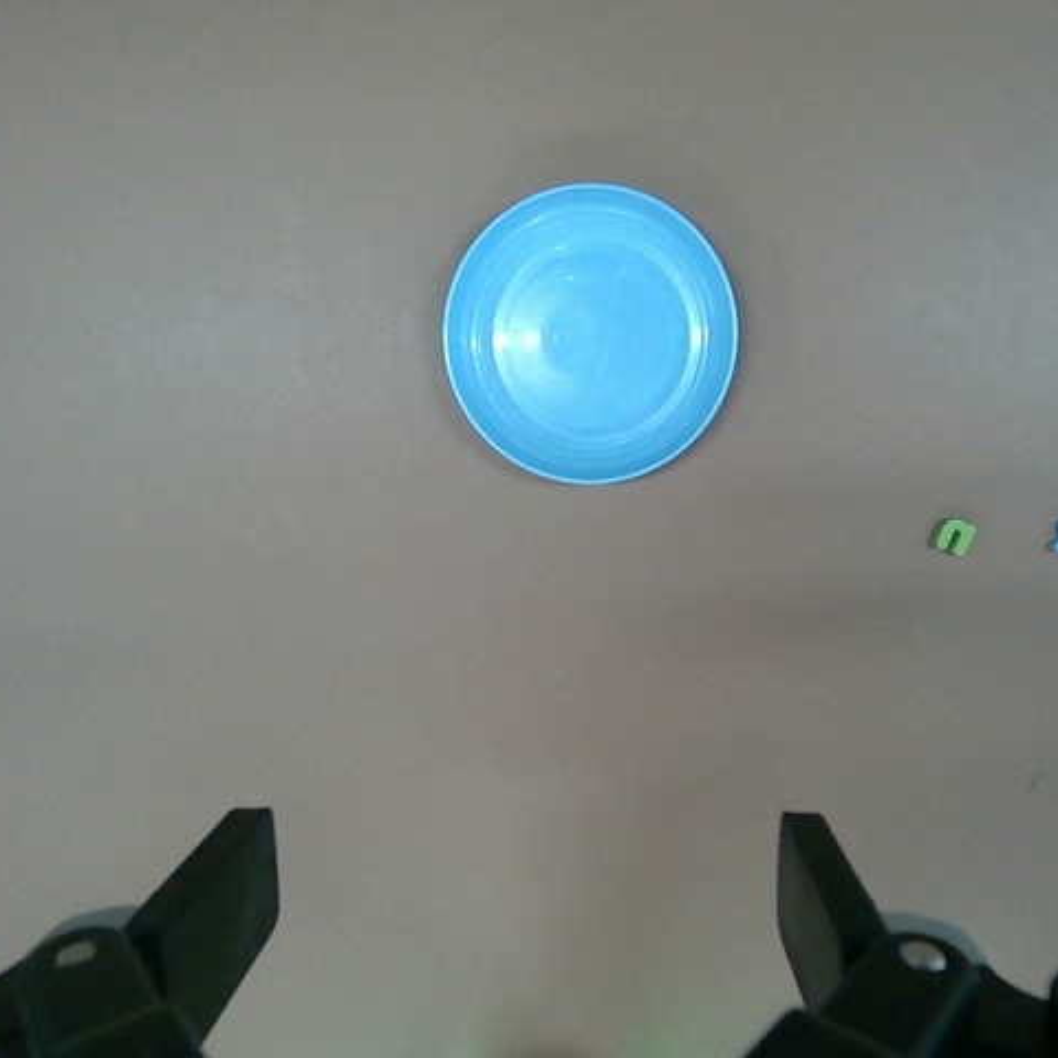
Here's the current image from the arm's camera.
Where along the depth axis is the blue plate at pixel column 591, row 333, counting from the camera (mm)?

594 mm

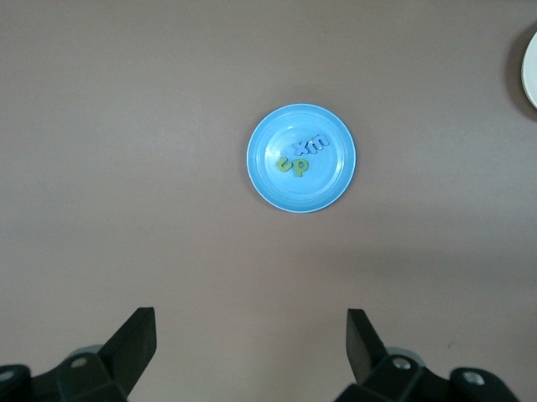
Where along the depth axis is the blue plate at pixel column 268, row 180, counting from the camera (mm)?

620 mm

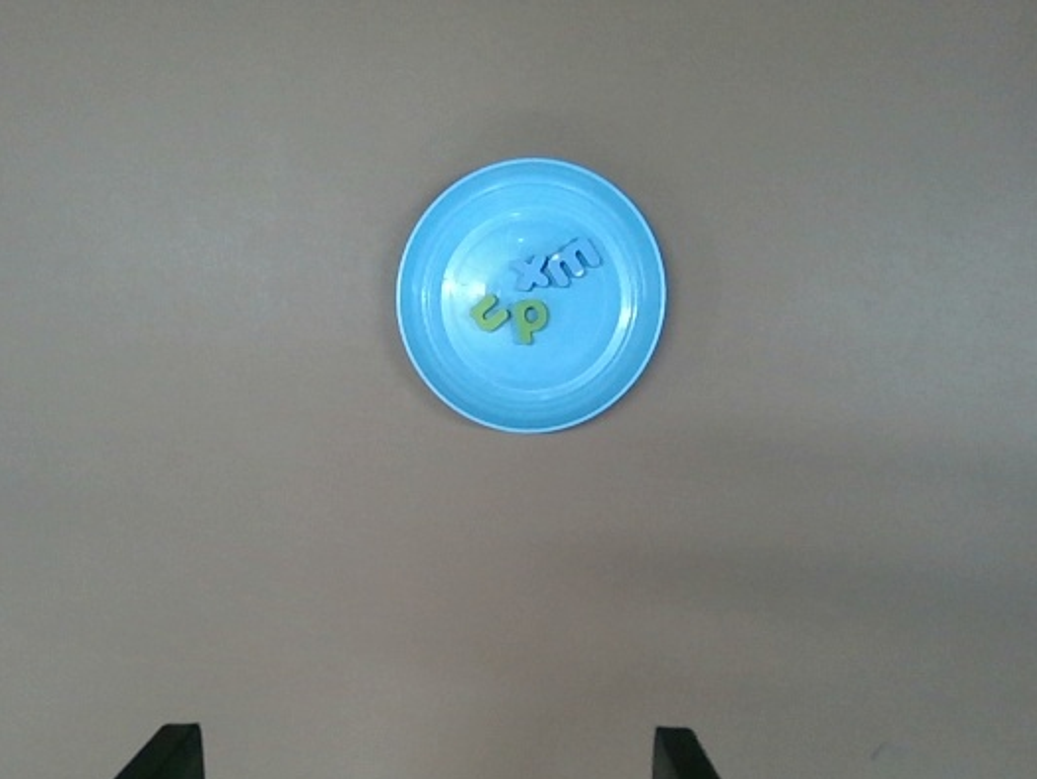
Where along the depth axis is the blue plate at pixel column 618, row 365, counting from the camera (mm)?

580 mm

